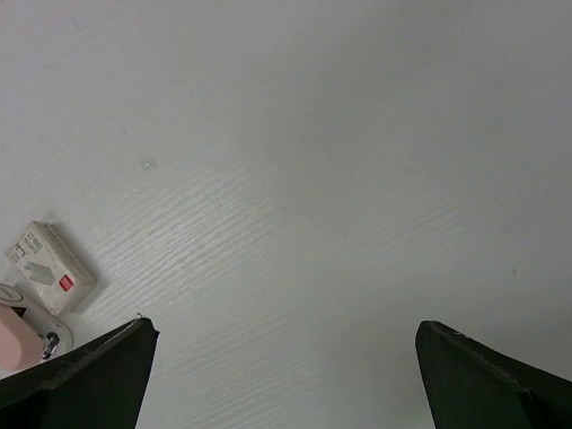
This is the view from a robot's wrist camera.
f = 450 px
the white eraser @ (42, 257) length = 6cm
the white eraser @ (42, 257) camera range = 28cm
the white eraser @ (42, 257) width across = 3cm
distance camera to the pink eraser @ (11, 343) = 25cm
